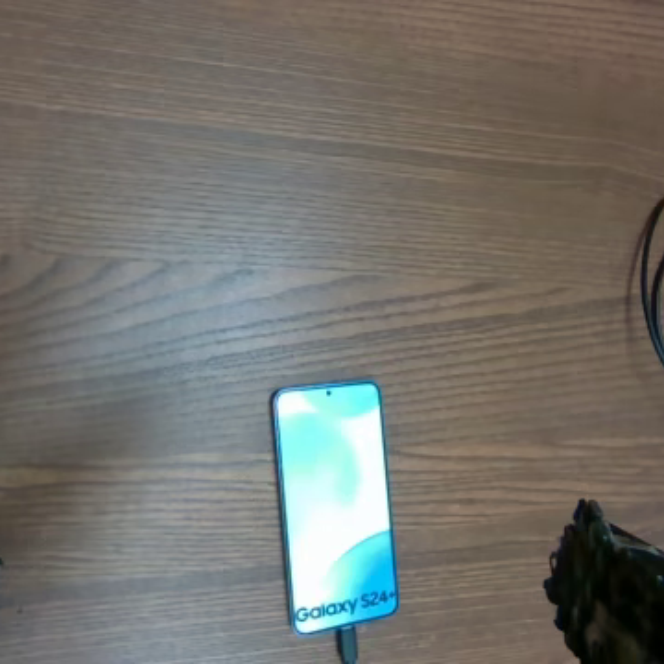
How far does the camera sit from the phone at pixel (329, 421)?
About 395 mm from the camera.

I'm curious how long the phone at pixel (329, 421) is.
Looks like 158 mm.

